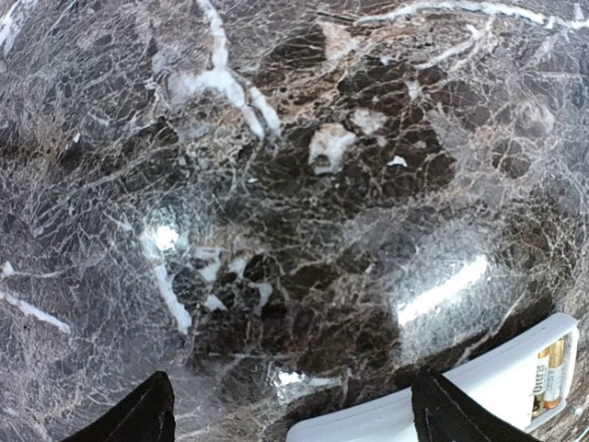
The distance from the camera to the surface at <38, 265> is 4 inches.
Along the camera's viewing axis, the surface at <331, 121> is 4 inches out.
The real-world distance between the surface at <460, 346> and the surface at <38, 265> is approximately 7 inches.
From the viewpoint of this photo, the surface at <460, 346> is 4 inches away.
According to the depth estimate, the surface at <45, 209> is 4 inches from the camera.
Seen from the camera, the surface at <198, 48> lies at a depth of 4 inches.
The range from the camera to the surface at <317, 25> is 4 inches.
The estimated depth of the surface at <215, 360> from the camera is 4 inches.
